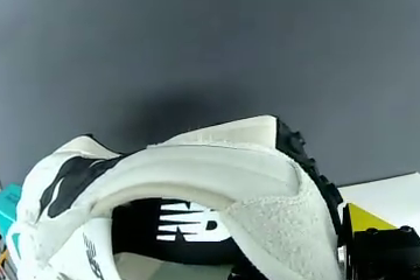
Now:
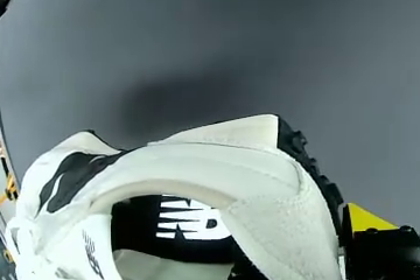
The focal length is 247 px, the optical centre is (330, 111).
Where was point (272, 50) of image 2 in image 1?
out of view
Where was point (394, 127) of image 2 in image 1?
[278, 43]
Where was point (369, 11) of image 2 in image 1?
out of view
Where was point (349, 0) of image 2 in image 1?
out of view
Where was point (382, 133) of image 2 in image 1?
[264, 48]
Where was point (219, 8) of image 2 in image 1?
out of view
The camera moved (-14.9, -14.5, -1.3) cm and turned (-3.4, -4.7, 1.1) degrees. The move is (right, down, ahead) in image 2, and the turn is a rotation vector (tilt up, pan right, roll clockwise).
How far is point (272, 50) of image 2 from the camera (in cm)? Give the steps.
Same point in image 1: out of view, so can't triangulate
Depth: about 31.2 cm
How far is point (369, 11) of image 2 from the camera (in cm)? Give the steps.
Same point in image 1: out of view, so can't triangulate
Depth: about 32.0 cm
